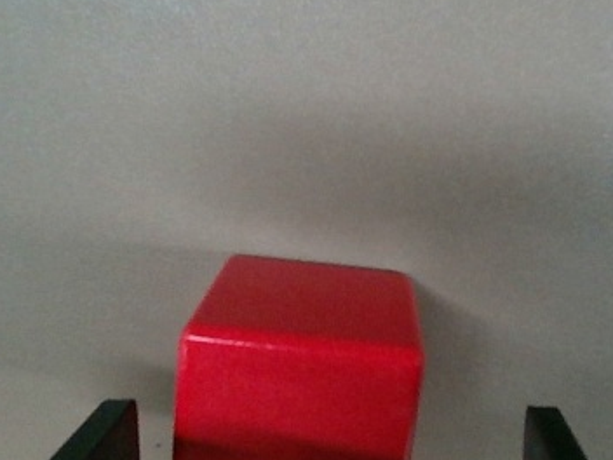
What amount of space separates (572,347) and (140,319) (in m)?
0.12

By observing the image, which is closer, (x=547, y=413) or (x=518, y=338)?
(x=547, y=413)

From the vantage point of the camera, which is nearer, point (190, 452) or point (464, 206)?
point (190, 452)

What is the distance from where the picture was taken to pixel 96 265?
0.603ft

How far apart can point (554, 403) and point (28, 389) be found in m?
0.14

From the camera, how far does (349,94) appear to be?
0.17 metres

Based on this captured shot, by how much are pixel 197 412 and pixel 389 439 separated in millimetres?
37

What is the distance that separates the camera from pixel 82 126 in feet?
0.57

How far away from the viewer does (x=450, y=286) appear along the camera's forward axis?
177 mm

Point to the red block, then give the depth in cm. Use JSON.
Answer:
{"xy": [302, 405], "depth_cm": 13.2}

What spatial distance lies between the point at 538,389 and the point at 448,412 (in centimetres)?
2.6

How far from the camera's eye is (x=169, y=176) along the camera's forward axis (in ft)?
0.57

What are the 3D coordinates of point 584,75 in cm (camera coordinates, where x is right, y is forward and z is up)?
(6.9, 15.9, 3.8)

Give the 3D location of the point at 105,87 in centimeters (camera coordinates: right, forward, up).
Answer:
(-4.9, 17.0, 3.5)

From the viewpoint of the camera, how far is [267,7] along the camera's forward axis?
161 millimetres

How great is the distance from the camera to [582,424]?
185mm

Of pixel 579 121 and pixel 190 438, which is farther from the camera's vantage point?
pixel 579 121

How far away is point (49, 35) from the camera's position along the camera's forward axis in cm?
16.8
